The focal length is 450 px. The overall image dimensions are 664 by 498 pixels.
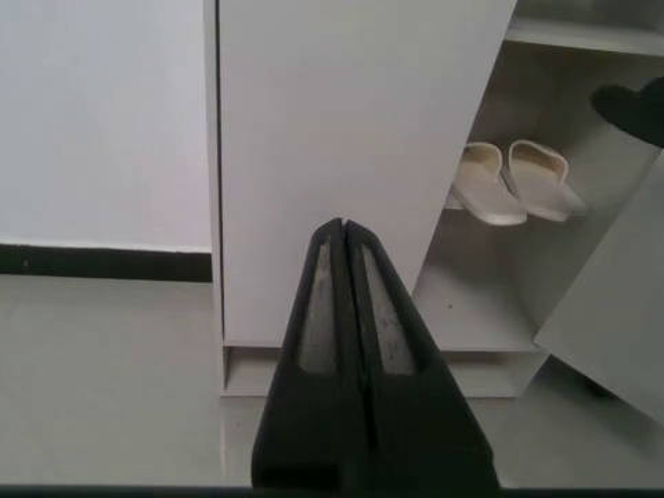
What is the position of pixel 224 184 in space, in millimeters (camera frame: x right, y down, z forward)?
(-100, -60, 423)

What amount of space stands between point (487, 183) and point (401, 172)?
0.636ft

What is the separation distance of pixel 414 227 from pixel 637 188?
24.9 cm

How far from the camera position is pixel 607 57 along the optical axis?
0.592 metres

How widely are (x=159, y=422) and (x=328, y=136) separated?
0.489 m

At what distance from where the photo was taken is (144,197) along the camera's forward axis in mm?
736

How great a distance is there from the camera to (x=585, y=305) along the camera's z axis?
1.987 ft

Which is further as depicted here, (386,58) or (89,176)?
(89,176)

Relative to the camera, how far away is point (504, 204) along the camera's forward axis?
555 millimetres

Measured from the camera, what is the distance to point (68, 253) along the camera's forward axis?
0.781 metres

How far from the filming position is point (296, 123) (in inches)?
15.61

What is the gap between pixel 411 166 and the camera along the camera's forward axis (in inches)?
17.54

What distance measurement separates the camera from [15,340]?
70.8cm

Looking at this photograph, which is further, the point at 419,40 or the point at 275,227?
the point at 275,227

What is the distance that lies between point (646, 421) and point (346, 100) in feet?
2.482

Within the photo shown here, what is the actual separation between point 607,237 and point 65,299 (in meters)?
0.827

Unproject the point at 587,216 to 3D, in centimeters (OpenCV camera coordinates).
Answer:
(33.1, -4.2, 61.1)

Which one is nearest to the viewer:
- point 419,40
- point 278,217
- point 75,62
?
point 419,40

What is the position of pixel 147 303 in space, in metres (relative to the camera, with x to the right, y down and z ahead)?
(-0.327, 0.096, 0.790)

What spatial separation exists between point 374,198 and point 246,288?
0.178 metres

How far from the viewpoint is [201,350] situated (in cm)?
73.8

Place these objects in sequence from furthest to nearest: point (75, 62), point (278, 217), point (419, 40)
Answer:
point (75, 62) > point (278, 217) > point (419, 40)

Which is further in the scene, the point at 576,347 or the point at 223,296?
the point at 576,347
